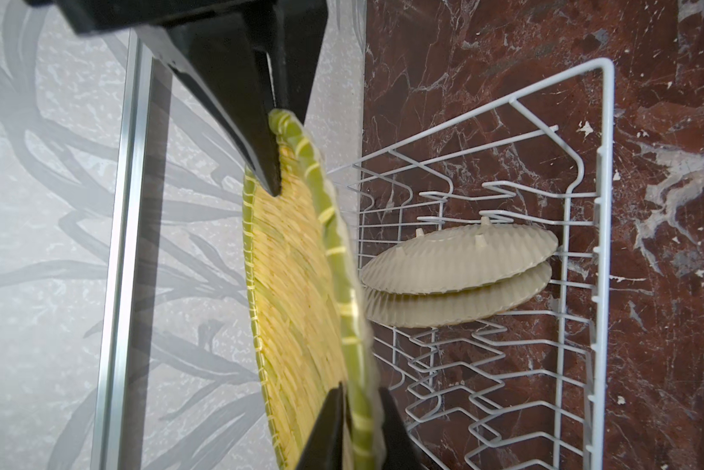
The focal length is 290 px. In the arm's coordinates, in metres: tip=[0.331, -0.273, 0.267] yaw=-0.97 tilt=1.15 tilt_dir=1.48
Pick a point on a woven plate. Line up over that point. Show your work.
Woven plate: pixel (310, 326)
Going straight down, the gripper lands at: (646, 335)
Gap right in the picture ≈ -0.059 m
Gap up in the picture ≈ 0.016 m
Picture right, in the arm's axes = (cos(yaw), sin(yaw)) = (cos(-0.97), sin(-0.97)) = (0.565, -0.825)
Picture up, in the arm's axes = (-sin(yaw), cos(yaw)) = (0.825, 0.565)
Move = gap right × picture right + gap up × picture up = -0.059 × (0.565, -0.825) + 0.016 × (0.825, 0.565) = (-0.020, 0.058) m
Goal = tip + move = (0.331, -0.273) + (-0.020, 0.058) = (0.311, -0.215) m
Distance to move = √((-0.020)² + 0.058²) = 0.061 m
Lined up already (within 0.02 m)? 0.061 ≥ 0.02, so no
